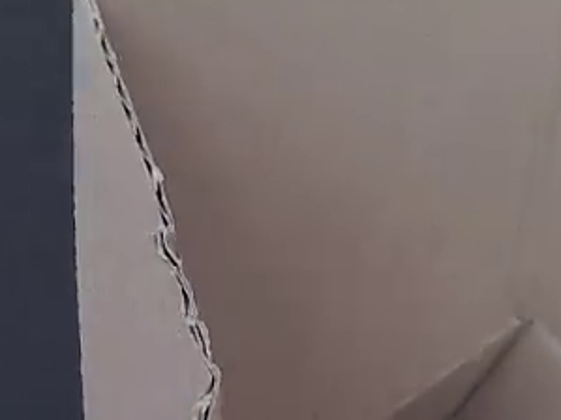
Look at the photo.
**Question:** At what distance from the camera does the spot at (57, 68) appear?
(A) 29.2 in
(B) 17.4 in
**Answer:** B

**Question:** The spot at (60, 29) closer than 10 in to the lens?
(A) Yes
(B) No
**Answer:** B

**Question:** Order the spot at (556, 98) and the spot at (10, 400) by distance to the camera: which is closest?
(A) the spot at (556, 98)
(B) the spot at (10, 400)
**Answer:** A

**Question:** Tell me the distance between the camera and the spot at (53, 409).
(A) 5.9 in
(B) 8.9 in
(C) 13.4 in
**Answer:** C

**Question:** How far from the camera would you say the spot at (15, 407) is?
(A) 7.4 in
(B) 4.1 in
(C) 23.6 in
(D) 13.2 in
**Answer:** D

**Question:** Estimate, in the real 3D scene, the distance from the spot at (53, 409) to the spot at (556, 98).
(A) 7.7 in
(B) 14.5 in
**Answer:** A

